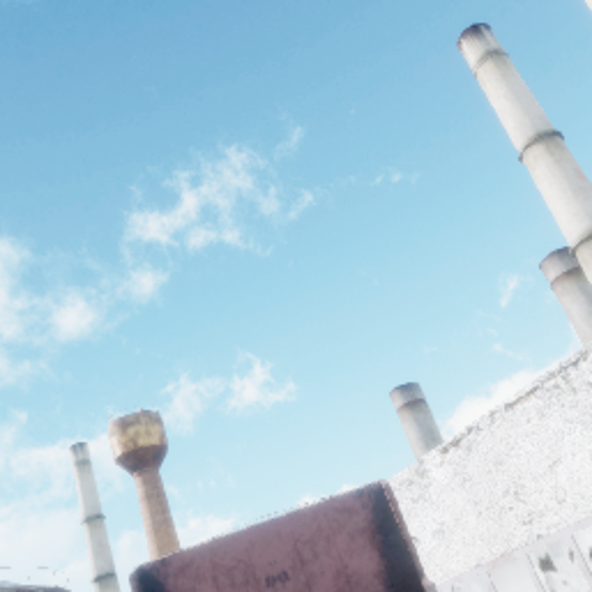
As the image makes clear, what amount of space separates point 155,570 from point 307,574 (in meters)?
1.77

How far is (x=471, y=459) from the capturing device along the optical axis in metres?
16.6

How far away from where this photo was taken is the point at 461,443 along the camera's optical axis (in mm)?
16890

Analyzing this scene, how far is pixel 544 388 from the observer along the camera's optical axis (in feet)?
49.1

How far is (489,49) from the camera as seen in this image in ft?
137

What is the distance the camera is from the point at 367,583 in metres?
7.98

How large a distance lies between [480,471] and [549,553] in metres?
20.0

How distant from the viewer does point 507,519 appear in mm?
15778

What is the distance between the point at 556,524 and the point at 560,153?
89.7 feet

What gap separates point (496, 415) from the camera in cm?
1602

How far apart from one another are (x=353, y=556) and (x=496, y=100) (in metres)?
36.8

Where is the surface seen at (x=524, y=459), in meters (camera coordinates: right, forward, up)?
(4.76, 15.41, -3.47)

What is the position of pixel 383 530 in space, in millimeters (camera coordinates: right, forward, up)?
(976, 8242, -2676)

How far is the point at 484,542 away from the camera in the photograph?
16315mm

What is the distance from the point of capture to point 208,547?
8.41 metres

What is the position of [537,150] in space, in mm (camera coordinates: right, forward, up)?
(12385, 38491, 7343)
